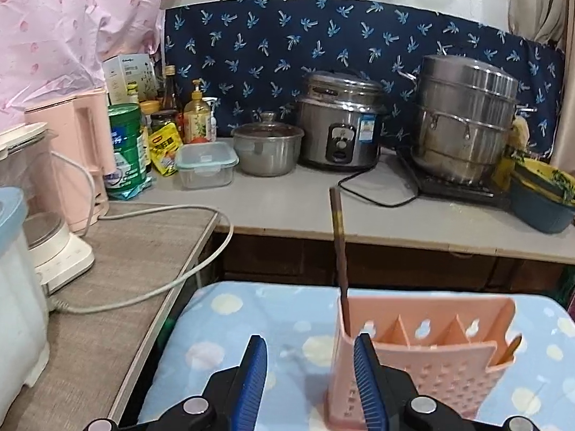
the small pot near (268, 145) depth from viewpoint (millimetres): 768
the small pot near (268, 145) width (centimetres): 17
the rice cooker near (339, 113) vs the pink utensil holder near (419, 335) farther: rice cooker
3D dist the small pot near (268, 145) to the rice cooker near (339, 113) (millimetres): 198
